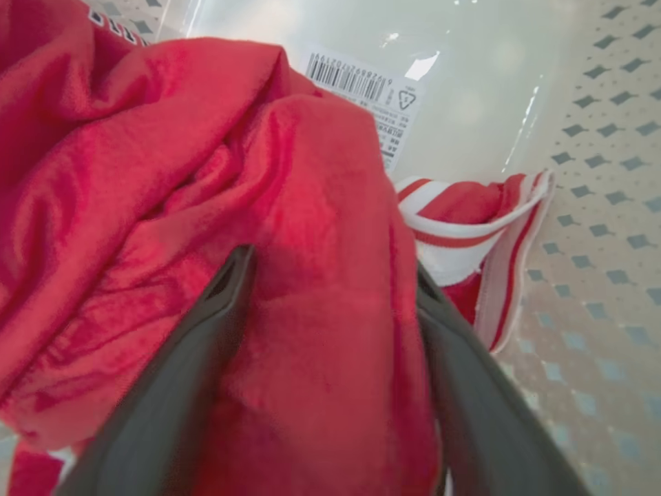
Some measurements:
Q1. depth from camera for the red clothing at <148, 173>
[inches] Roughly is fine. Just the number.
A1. 4

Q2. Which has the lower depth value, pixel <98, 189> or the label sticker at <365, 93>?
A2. pixel <98, 189>

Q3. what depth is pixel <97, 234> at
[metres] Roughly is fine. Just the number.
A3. 0.09

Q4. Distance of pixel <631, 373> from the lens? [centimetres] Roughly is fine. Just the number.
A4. 10

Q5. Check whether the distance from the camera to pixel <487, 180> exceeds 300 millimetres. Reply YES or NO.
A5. NO

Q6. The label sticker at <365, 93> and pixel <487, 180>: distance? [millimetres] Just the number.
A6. 76

